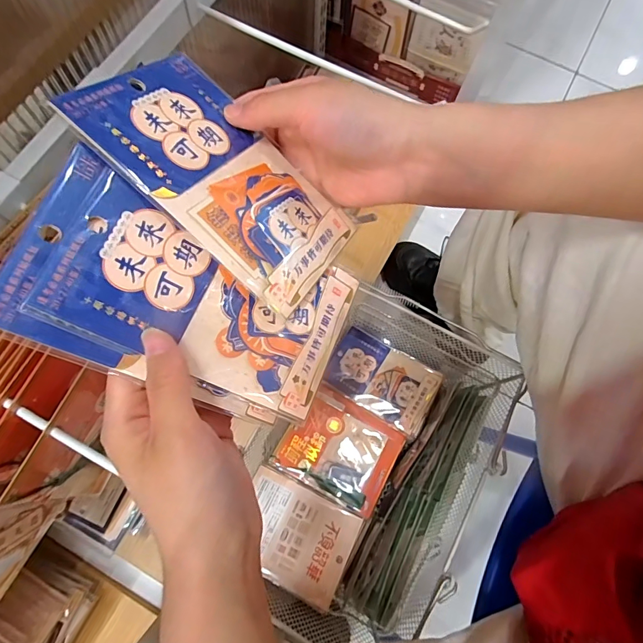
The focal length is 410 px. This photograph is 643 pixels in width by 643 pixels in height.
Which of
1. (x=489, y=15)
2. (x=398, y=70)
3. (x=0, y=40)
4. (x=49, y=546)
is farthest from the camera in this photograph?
(x=398, y=70)

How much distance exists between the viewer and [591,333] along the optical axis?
0.320 m

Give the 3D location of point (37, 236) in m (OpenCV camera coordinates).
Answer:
(-0.122, -0.036, 0.177)

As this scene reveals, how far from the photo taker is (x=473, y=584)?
2.031 feet

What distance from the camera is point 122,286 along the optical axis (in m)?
0.190

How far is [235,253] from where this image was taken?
0.204 meters

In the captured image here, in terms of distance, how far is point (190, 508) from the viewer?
172 millimetres

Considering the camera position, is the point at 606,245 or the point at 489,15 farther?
the point at 489,15

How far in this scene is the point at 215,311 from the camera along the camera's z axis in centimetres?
21.1

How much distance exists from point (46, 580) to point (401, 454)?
0.444m

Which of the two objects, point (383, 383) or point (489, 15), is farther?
point (489, 15)

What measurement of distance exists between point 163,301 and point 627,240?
0.308 metres

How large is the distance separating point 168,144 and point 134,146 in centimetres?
1.7

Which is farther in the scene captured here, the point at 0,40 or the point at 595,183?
the point at 0,40

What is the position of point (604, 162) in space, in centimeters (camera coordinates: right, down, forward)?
(15.4, -8.7, 22.3)

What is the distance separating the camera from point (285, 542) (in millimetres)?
460

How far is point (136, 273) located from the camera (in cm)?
19.4

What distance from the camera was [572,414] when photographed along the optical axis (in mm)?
344

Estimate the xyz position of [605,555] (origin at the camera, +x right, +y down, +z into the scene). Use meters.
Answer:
(0.207, 0.171, 0.300)

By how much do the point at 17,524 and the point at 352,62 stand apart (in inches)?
32.74

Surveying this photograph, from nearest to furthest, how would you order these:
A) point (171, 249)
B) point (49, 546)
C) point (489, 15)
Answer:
1. point (171, 249)
2. point (49, 546)
3. point (489, 15)

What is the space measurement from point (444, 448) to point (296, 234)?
388 mm

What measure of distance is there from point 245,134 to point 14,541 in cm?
36.2
